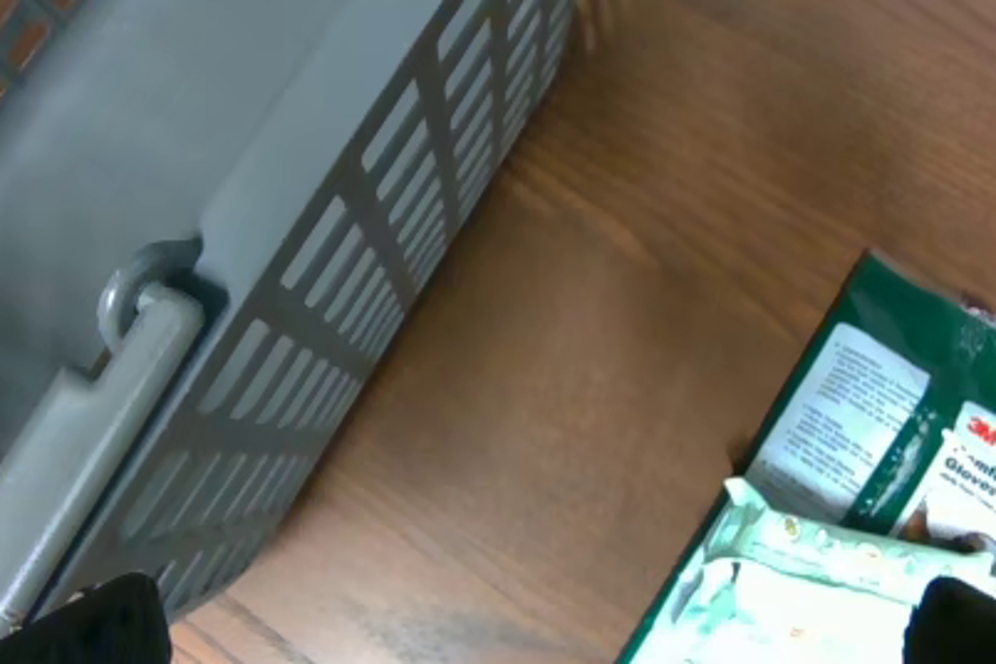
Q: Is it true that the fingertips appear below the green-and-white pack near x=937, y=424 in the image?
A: Yes.
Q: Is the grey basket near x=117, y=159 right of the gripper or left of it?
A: My answer: left.
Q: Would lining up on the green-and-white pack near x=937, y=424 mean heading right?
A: Yes.
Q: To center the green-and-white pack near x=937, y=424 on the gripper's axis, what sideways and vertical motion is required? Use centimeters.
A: Go 19.4 cm right and 13.3 cm down.
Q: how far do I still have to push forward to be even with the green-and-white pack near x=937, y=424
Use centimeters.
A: Roughly 25.4 cm ahead of the tips.
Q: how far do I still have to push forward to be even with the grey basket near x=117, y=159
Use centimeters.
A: The grey basket near x=117, y=159: 33.4 cm.
